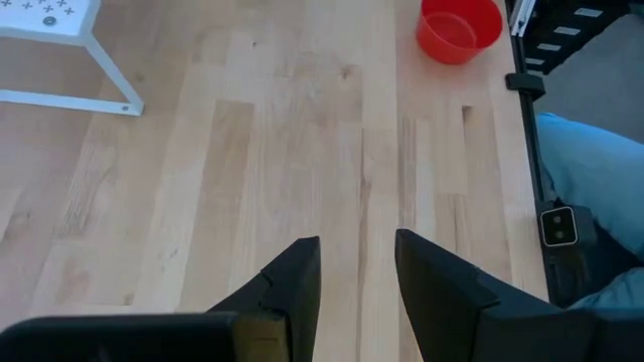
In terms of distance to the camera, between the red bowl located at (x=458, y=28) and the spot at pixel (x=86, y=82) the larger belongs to the red bowl located at (x=458, y=28).
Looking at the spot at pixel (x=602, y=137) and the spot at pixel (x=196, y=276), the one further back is the spot at pixel (x=602, y=137).
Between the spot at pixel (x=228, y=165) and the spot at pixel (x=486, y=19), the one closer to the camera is the spot at pixel (x=228, y=165).
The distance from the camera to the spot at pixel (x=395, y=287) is 0.365 metres.
